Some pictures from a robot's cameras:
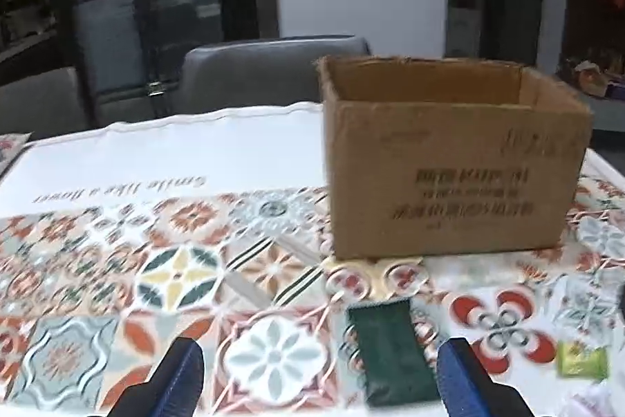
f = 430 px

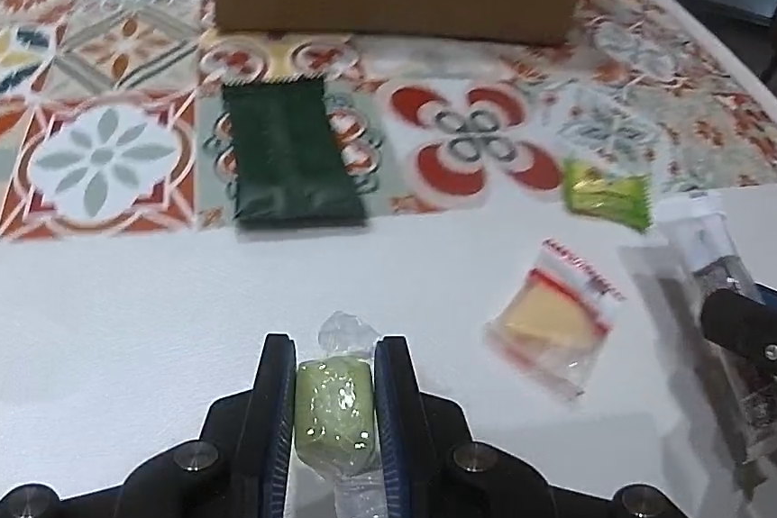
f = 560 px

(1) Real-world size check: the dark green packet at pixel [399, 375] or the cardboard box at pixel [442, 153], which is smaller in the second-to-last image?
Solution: the dark green packet
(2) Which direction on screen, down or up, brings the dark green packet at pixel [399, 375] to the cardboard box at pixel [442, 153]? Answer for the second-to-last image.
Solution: up
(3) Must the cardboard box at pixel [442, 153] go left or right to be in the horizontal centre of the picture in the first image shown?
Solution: left
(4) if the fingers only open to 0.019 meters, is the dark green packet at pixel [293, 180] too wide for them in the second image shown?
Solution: yes
